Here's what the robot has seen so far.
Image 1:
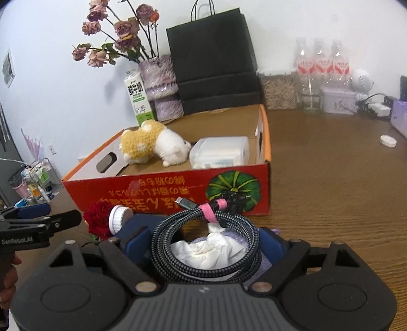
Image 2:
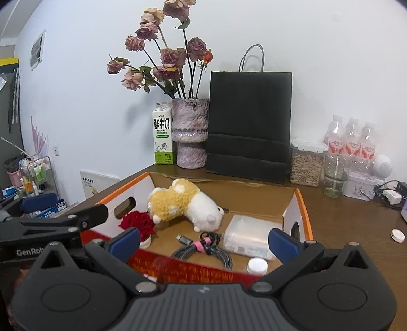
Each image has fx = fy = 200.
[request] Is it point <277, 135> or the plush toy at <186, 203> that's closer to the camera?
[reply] The plush toy at <186, 203> is nearer.
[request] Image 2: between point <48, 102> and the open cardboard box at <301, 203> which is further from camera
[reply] It would be point <48, 102>.
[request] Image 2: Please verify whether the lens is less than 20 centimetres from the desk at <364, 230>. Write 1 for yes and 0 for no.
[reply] 0
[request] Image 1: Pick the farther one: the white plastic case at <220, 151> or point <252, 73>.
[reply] Point <252, 73>.
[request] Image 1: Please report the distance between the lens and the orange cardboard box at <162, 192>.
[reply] Approximately 22.9 centimetres.
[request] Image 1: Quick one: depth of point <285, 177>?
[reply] The depth is 27.0 centimetres.
